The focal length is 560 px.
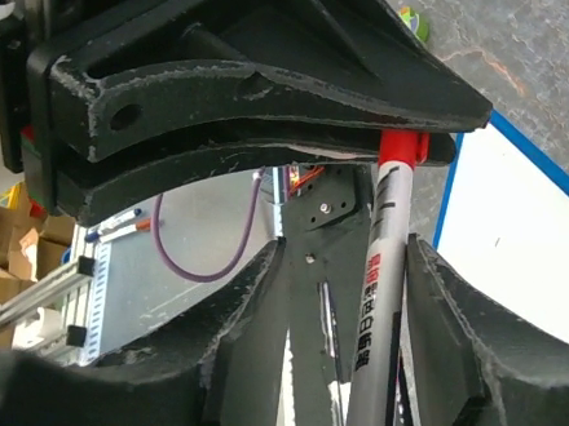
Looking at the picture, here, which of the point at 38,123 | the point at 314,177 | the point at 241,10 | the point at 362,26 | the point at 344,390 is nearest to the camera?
the point at 38,123

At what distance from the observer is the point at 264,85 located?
0.460ft

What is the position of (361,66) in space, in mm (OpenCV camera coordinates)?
(23, -43, 161)

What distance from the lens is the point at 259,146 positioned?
0.162 metres

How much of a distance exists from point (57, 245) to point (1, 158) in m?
2.760

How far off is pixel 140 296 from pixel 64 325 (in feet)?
0.627

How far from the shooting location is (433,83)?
169mm

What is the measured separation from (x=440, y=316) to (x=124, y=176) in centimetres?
8.8

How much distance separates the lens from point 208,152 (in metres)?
0.156

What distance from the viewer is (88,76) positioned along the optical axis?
0.118m

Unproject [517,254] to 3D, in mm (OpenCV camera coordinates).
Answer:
(125, 23, 288)

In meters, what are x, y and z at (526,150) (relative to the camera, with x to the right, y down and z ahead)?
(0.119, -0.031, 0.261)

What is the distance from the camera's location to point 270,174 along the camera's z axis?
25.91 inches

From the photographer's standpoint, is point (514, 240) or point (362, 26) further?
point (514, 240)

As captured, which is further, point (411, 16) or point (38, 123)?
point (411, 16)

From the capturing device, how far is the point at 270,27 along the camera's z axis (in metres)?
0.158

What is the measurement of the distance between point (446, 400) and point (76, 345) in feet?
2.714

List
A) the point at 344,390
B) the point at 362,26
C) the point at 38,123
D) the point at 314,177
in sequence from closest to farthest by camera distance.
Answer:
the point at 38,123 < the point at 362,26 < the point at 344,390 < the point at 314,177

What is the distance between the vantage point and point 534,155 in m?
0.257

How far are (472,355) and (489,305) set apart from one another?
0.025 m

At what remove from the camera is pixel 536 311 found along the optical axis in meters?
0.284

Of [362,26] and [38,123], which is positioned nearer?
[38,123]

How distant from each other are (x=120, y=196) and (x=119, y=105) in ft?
0.119
